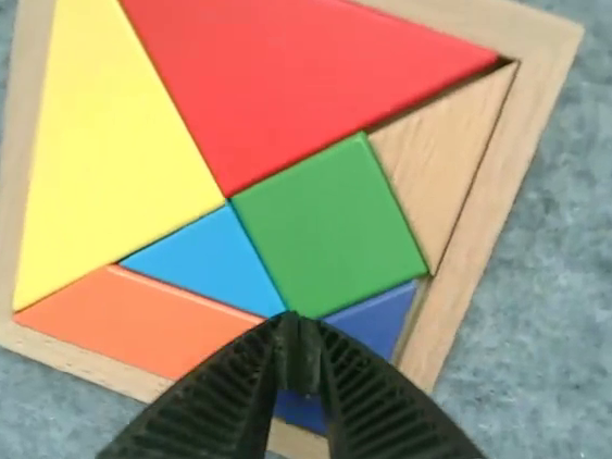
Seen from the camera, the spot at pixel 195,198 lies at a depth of 117 mm.
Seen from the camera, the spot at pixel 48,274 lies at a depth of 129 mm.
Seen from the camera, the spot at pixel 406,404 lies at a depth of 92 mm.
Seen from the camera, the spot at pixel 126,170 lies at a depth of 118 mm.
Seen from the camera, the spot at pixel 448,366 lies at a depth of 125 mm.
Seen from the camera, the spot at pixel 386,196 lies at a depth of 109 mm.
